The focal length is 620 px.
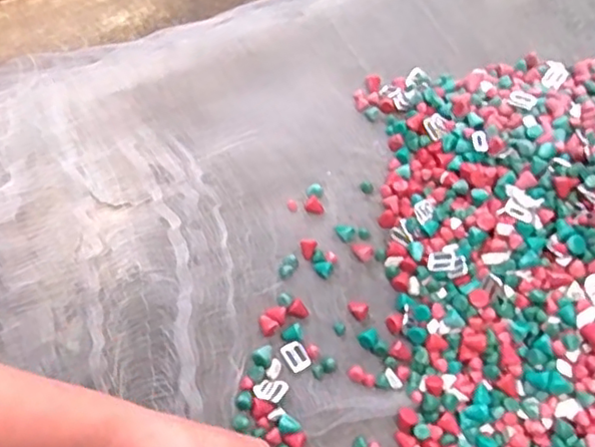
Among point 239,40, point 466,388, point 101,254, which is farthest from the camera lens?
point 239,40

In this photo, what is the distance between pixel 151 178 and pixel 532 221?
1.056 ft

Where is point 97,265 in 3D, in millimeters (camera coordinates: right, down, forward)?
(-167, 35, 519)

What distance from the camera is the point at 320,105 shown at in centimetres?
59.3

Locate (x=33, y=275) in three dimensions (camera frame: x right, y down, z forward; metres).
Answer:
(-0.216, 0.042, 0.509)

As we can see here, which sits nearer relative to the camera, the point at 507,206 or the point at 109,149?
the point at 507,206

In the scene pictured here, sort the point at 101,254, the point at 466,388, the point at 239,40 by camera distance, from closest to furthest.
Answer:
the point at 466,388, the point at 101,254, the point at 239,40

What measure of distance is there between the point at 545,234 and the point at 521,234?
0.059 feet

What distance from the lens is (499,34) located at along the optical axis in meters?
0.62

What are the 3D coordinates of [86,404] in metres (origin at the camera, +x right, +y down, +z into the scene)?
(-0.113, 0.097, 0.333)

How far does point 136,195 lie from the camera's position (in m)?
0.55

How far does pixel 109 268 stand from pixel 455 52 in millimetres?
385

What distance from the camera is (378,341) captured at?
495 mm

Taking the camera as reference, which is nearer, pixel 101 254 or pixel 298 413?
pixel 298 413

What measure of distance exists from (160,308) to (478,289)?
0.830 feet

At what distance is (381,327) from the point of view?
503 mm

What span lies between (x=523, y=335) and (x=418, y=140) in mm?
199

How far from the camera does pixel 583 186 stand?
472 mm

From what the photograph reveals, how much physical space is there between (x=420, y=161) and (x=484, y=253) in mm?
108

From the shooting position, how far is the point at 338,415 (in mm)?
475

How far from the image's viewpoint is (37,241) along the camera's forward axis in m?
0.52

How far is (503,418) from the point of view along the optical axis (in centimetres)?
45.3
